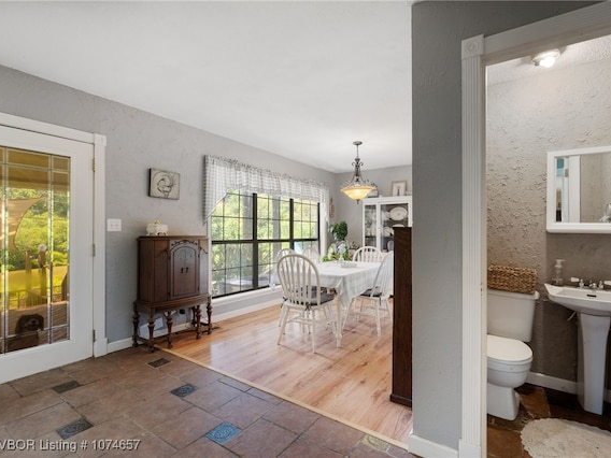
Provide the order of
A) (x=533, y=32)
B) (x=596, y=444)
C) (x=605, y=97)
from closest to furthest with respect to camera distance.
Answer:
(x=533, y=32)
(x=596, y=444)
(x=605, y=97)

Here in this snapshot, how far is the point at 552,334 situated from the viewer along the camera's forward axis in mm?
2261

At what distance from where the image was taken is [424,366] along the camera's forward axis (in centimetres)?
157

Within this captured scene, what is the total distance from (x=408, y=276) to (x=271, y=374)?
1372mm

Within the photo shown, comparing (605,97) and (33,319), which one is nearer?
(605,97)

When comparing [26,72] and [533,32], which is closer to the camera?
[533,32]

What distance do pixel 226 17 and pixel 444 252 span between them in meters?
1.80

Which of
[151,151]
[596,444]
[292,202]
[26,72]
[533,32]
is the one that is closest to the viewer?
[533,32]

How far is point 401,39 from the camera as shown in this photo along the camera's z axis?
1955mm

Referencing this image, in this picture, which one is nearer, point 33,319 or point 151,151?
point 33,319

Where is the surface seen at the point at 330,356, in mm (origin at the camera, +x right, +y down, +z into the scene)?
(240, 1188, 2834)

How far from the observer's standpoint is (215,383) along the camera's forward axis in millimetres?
2371

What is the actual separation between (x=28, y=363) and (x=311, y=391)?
89.2 inches

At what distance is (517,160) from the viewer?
2.38m

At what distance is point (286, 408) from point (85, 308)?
2083mm

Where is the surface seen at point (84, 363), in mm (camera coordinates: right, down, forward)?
(-1915, 1174, 2732)

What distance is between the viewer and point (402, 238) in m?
2.05

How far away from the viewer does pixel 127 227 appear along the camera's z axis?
3.13 metres

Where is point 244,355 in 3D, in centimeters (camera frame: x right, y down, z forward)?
(-56, 119, 289)

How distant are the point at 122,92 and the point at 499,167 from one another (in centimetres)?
336

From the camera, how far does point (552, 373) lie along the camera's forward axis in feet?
7.39

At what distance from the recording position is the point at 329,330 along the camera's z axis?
3549 millimetres

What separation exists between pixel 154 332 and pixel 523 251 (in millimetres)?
3590
